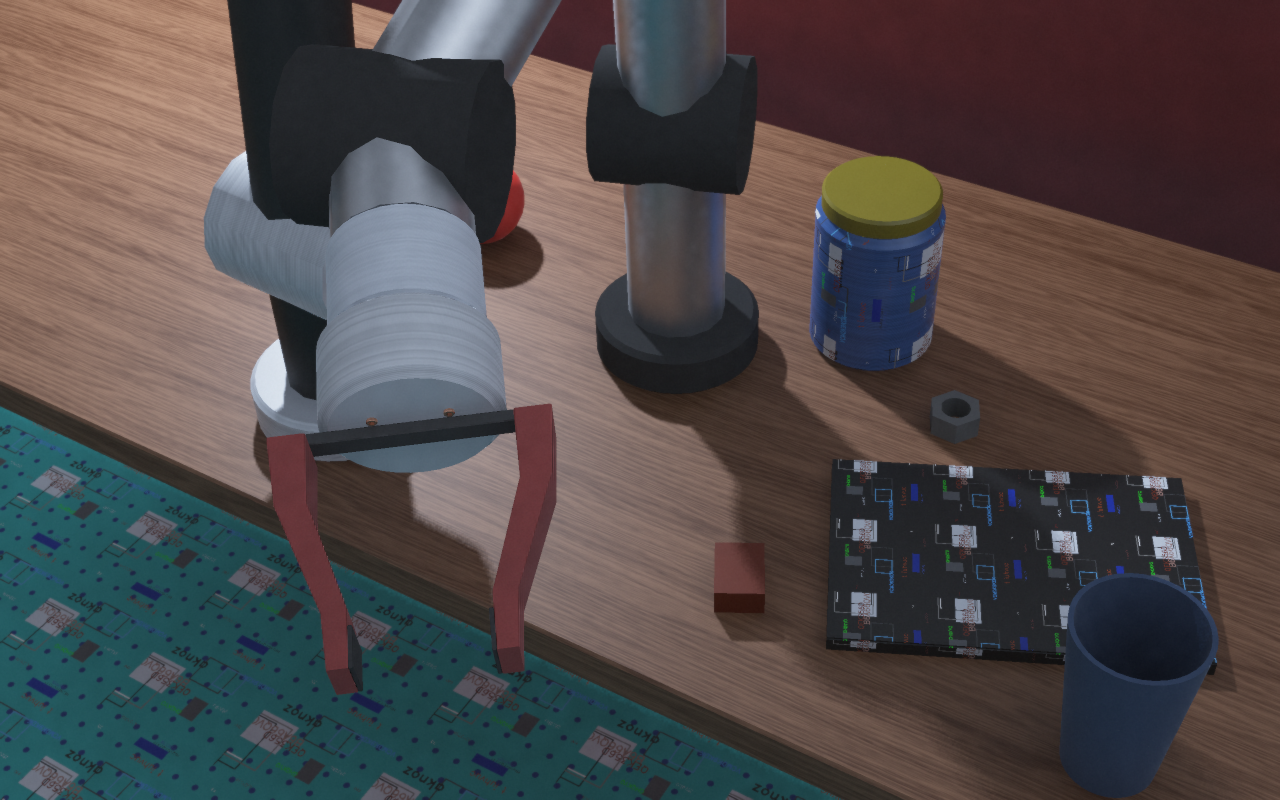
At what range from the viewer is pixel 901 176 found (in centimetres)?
113.9

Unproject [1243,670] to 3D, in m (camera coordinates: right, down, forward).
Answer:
(0.357, 0.160, 0.977)

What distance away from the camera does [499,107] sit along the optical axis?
82.3 cm

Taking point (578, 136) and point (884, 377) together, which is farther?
point (578, 136)

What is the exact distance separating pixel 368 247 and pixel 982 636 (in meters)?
0.460

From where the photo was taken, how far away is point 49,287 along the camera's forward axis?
4.229 feet

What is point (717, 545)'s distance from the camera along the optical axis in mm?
1040

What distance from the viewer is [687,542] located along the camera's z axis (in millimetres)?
1067

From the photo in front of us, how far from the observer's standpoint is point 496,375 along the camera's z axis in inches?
28.67

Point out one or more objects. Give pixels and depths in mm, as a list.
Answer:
- cup [1118,708]: 852 mm
- block [739,578]: 1018 mm

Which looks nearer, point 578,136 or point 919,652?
point 919,652

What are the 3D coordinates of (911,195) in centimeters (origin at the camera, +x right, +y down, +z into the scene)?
(18.4, -13.9, 112.1)

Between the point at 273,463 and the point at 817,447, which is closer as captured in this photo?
the point at 273,463

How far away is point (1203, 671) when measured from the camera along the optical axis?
0.836 m

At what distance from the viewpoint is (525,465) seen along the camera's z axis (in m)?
0.702

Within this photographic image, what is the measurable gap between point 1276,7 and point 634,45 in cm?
53.6

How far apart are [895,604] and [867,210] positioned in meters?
0.272

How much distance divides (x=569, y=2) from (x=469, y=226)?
874 mm
